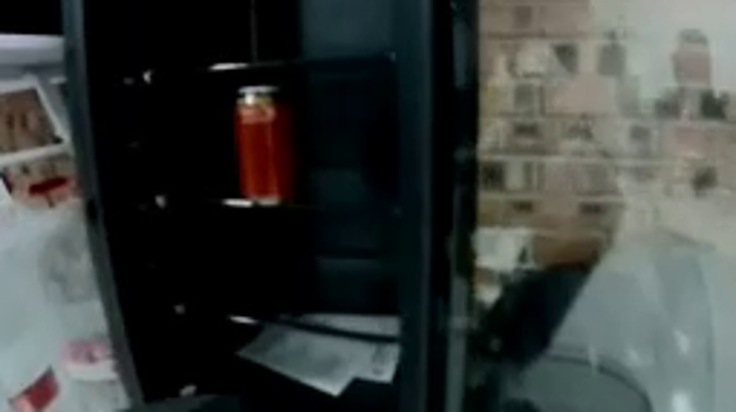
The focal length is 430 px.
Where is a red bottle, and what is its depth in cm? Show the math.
Location: (261, 148)
Edges: (264, 87), (264, 203)
Apparent size = 203 - 87 = 116 px
Physical size ≈ 11.5 cm
Distance from the camera = focal length * physical size / apparent size = 430 * 11.5 / 116 = 42.6 cm
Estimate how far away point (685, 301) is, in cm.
51.6
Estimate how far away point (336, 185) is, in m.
0.672
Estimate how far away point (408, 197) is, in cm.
24.6
